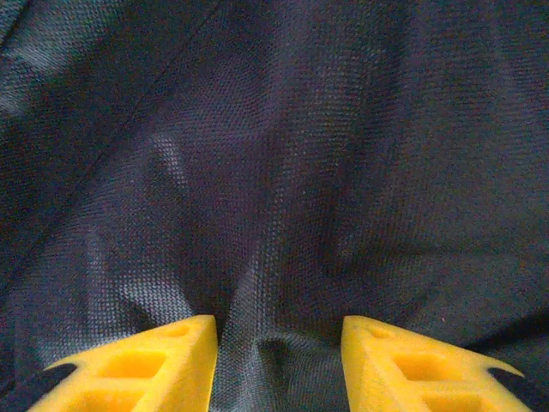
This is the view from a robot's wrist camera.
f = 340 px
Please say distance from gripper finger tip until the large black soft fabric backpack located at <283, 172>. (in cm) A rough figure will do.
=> 4 cm
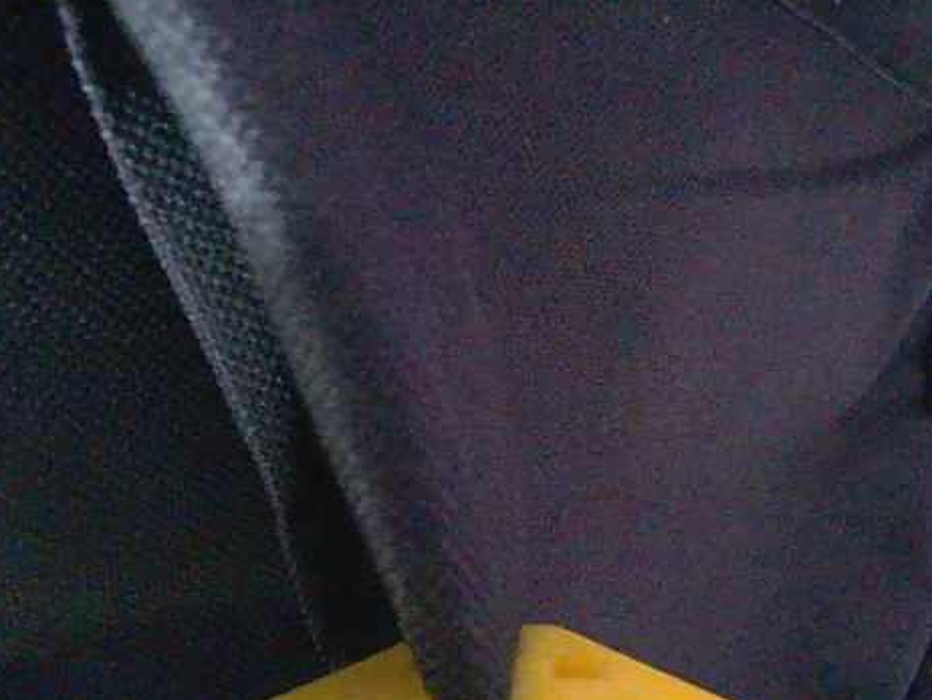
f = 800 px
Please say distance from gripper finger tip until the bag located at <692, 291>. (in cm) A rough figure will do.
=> 8 cm
